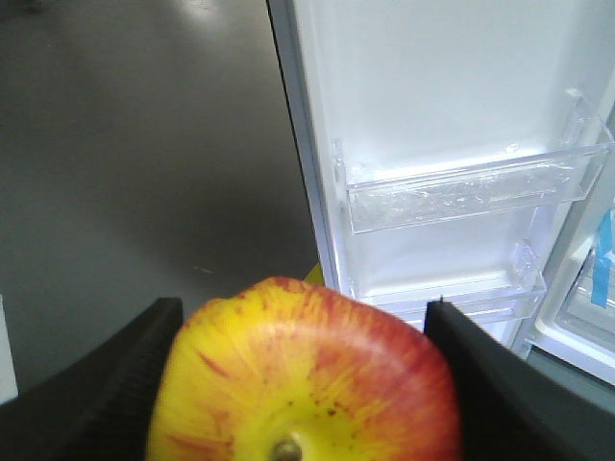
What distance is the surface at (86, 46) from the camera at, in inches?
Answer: 97.7 in, roughly.
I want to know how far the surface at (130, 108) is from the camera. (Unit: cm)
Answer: 204.6 cm, roughly.
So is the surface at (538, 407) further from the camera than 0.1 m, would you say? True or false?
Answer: false
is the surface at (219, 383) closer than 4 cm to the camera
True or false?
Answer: false
